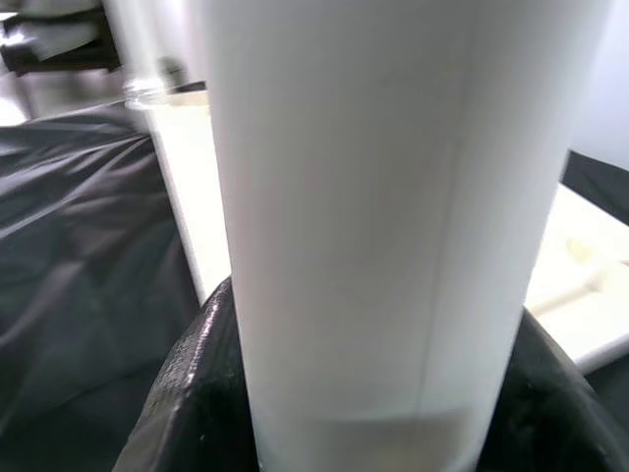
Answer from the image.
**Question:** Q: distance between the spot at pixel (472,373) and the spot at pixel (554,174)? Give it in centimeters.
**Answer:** Just about 3.0 cm.

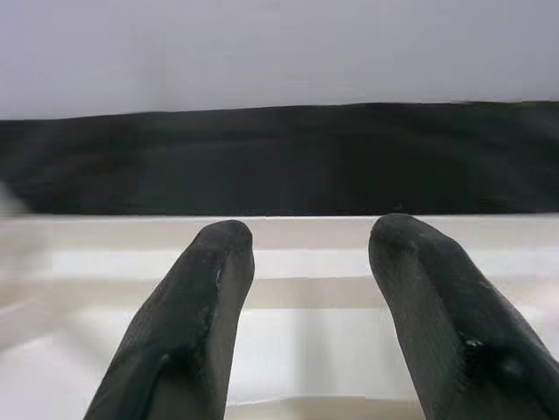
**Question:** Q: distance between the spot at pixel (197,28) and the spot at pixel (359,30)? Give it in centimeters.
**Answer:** Just about 18.9 cm.

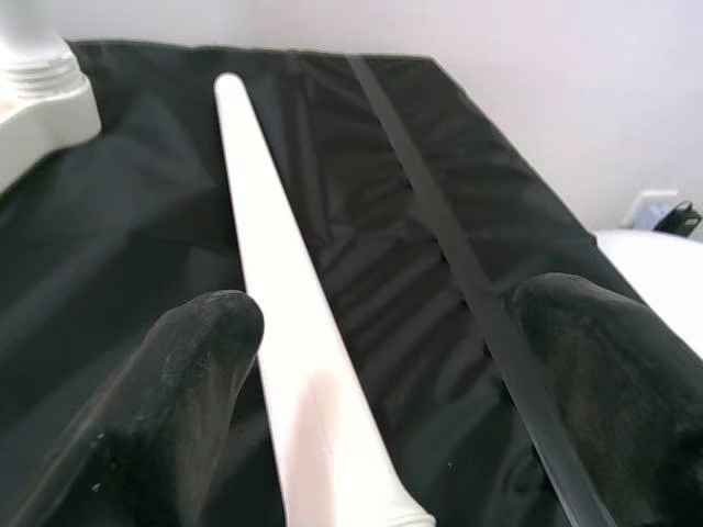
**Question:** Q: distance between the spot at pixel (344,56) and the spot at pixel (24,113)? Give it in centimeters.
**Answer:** Just about 29.0 cm.

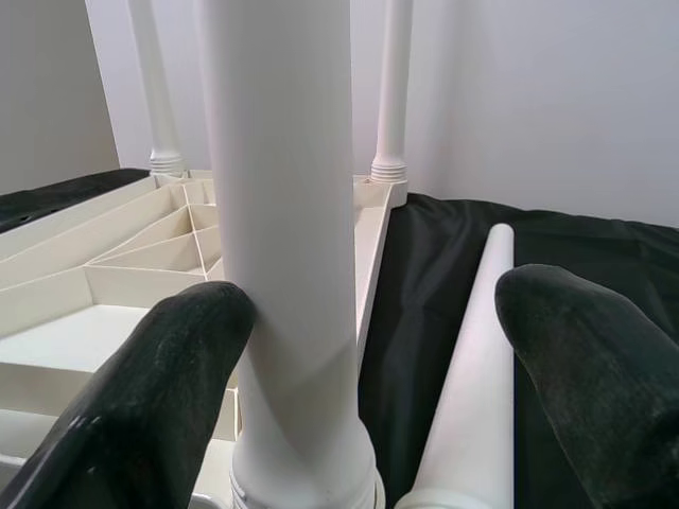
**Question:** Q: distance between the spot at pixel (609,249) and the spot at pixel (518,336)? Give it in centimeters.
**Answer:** Just about 44.8 cm.

